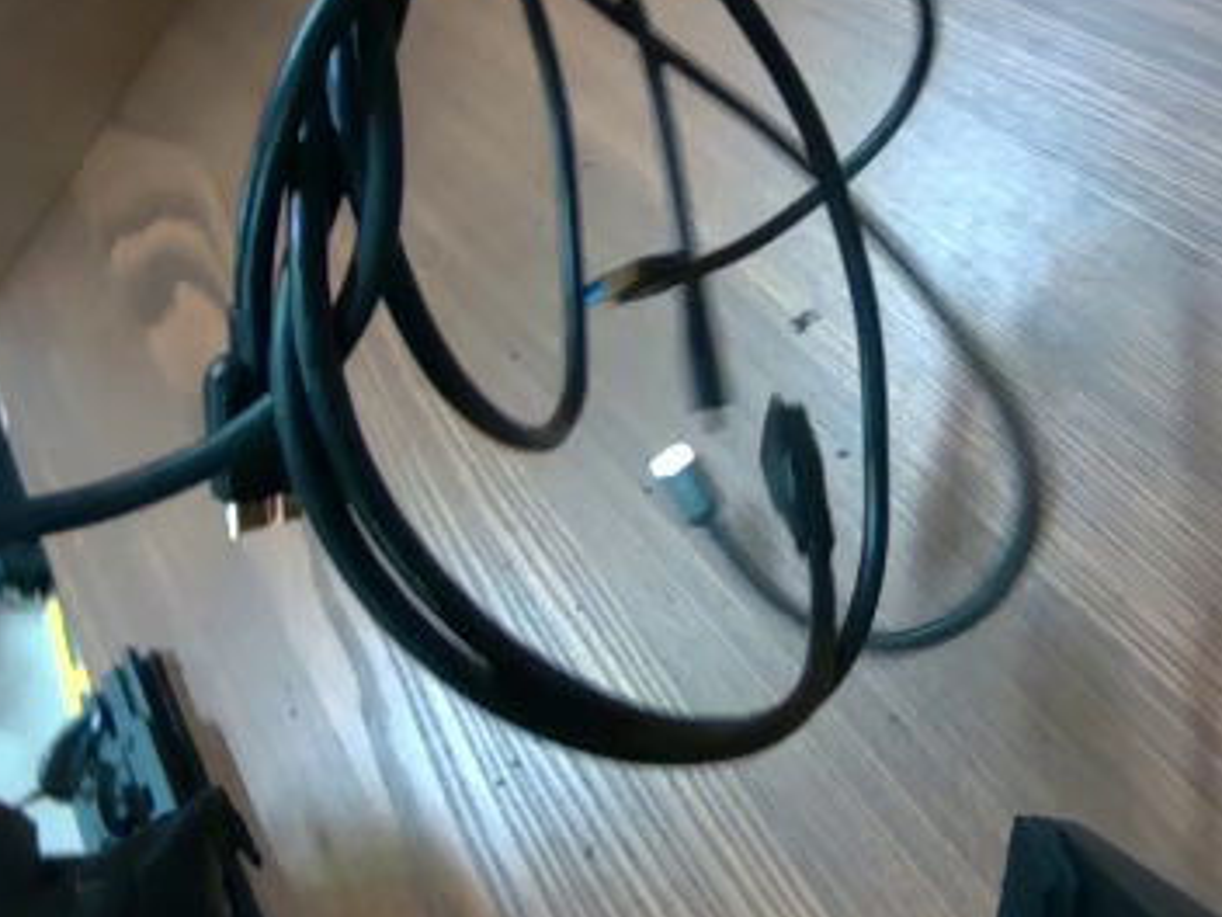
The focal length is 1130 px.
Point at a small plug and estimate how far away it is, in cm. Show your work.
Location: (682, 477)
Edges: (665, 449), (709, 524)
Size in the image = √((709 − 665)² + (524 − 449)²) = 87 px
True size ≈ 3.5 cm
Depth = focal length × true size / size in the image = 1130 × 3.5 / 87 = 45.5 cm
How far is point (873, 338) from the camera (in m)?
0.40
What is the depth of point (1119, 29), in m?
0.38
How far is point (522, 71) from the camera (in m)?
0.55
